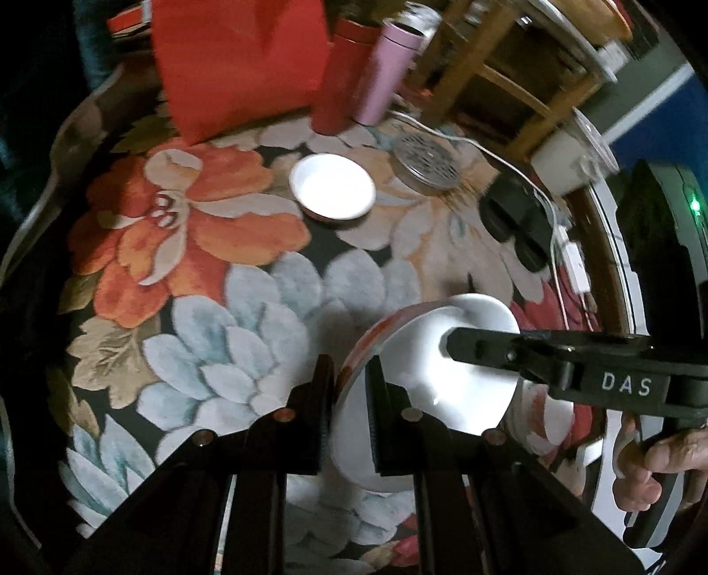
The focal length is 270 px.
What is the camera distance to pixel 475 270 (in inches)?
16.97

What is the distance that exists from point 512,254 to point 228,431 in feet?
1.849

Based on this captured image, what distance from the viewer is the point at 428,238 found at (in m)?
0.419

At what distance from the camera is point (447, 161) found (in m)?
0.446

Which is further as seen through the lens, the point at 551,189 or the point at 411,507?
the point at 551,189

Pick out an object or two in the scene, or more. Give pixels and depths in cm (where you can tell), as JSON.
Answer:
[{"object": "flower-patterned table", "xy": [229, 319], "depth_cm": 29.8}, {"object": "red paper bag", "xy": [238, 62]}, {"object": "small white round saucer", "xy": [332, 185], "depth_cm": 36.7}]

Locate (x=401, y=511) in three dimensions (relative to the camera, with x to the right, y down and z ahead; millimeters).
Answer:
(66, 295, 282)

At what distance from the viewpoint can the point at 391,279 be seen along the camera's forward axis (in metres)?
0.377

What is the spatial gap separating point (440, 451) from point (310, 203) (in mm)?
347

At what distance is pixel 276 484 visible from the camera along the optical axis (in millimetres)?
55

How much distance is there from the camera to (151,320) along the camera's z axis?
265mm

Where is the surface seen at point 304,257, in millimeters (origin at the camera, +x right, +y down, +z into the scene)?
(-64, -49, 348)

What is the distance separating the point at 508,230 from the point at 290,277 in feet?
1.384

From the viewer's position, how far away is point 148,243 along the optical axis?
285 millimetres

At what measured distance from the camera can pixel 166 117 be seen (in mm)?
341

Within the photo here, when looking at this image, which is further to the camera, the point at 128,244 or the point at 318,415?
the point at 128,244

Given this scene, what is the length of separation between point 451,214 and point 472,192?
107 mm

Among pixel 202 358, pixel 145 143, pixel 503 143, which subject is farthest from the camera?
pixel 503 143
